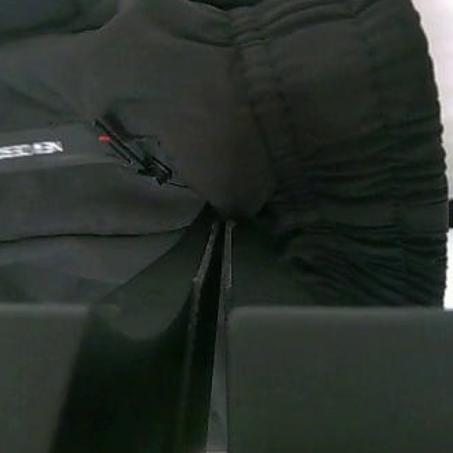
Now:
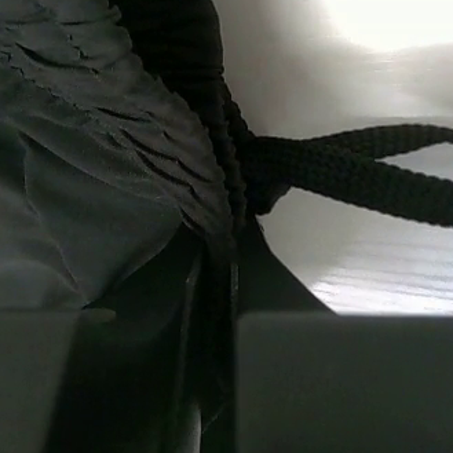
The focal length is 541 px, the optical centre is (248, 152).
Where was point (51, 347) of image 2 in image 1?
on the gripper
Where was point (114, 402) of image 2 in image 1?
on the gripper
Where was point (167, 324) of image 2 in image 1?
on the gripper
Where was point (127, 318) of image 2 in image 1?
on the gripper
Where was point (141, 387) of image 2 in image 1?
on the gripper
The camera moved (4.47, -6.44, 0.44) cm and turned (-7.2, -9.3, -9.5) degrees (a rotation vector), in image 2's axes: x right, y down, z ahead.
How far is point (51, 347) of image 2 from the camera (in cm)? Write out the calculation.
In image 1: it moves with the camera, so can't triangulate
Depth by eye ≈ 3.2 cm
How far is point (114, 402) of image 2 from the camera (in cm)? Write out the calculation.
In image 1: it moves with the camera, so can't triangulate
Depth by eye ≈ 4.5 cm
